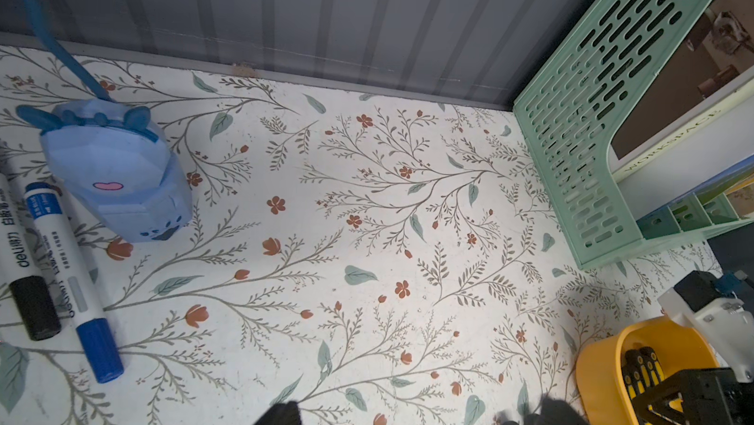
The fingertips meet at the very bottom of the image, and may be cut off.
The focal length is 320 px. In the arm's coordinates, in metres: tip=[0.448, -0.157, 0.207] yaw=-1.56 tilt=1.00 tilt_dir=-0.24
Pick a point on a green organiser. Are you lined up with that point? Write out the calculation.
Green organiser: at (581, 95)
Going straight down, the gripper lands at: (329, 417)
Gap right in the image ≈ 0.244 m
Gap up in the image ≈ 0.319 m
Image right, in the arm's axes = (cos(yaw), sin(yaw)) = (cos(-1.56), sin(-1.56)) = (0.011, -1.000)
Image up, in the arm's axes = (-sin(yaw), cos(yaw)) = (1.000, 0.011)
Move = gap right · image right + gap up · image up = 0.244 · (0.011, -1.000) + 0.319 · (1.000, 0.011) = (0.322, -0.240) m
New position = tip + move = (0.448, -0.157) + (0.322, -0.240) = (0.770, -0.397) m
Distance to move = √(0.322² + (-0.240)²) = 0.402 m
Lined up (within 0.02 m)? 0.402 ≥ 0.02, so no
